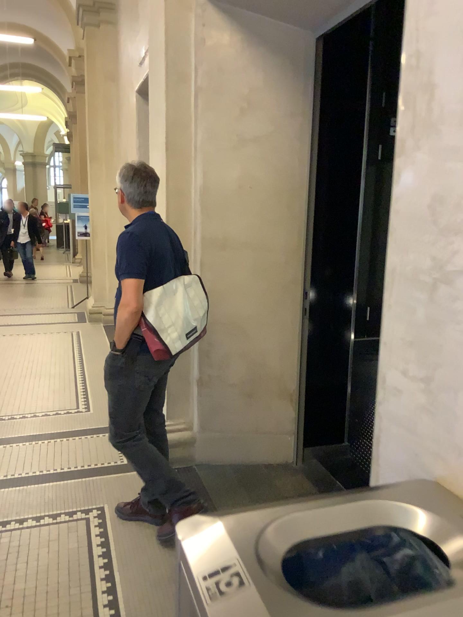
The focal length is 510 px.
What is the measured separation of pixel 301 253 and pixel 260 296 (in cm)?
35

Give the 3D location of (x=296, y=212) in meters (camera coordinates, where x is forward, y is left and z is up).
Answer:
(2.99, -0.37, 0.55)

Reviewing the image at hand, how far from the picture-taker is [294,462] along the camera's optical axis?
328 centimetres

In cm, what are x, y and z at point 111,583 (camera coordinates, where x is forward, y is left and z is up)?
(218, 52, -118)

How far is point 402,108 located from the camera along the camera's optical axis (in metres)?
1.16

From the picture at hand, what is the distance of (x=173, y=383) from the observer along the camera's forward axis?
10.4ft

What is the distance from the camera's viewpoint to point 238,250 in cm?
302

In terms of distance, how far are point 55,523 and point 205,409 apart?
1.05 meters

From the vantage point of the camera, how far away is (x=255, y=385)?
3.18 m

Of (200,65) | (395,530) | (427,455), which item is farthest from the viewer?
(200,65)

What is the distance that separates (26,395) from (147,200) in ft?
8.75

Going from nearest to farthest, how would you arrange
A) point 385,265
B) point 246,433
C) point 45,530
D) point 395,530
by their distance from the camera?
1. point 395,530
2. point 385,265
3. point 45,530
4. point 246,433

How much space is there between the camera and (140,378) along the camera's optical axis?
233cm

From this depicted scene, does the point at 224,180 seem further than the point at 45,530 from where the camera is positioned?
Yes

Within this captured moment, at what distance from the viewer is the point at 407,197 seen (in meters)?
1.17

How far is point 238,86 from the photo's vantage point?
2.85 m

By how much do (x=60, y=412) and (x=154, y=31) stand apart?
2758 mm

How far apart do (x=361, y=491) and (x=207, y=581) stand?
38 cm

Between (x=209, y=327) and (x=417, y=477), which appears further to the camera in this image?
(x=209, y=327)

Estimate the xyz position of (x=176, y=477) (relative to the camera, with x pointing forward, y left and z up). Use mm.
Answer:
(2404, 265, -800)

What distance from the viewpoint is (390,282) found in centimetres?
125

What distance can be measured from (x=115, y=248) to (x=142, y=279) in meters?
0.20

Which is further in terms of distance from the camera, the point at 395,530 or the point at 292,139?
the point at 292,139
